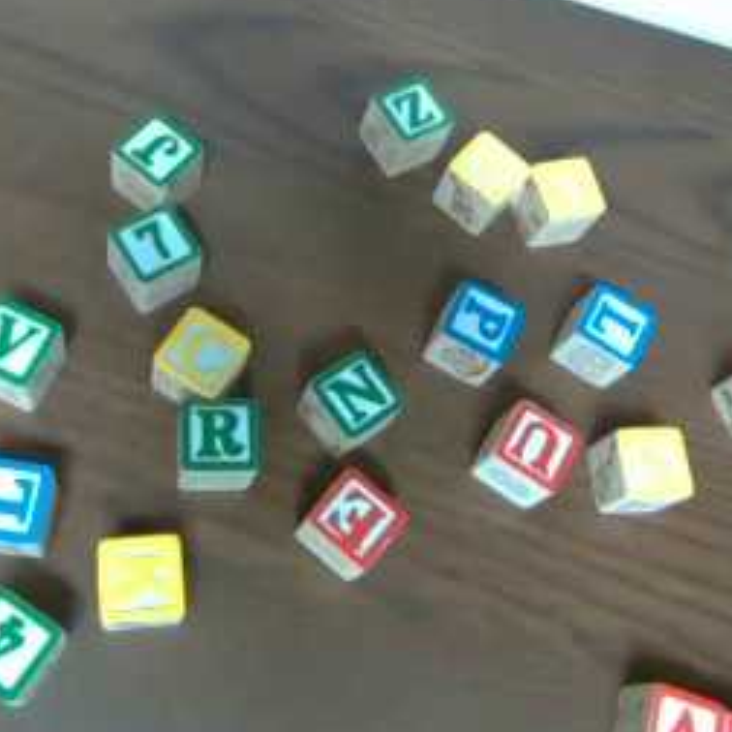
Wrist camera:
Q: narrower than 1cm, the block at (x=355, y=521)?
A) Yes
B) No
A: B)
Q: How far off is the block at (x=355, y=521) from whoever took this picture?
A) 25.1cm
B) 11.9cm
C) 17.3cm
D) 36.3cm
A: D)
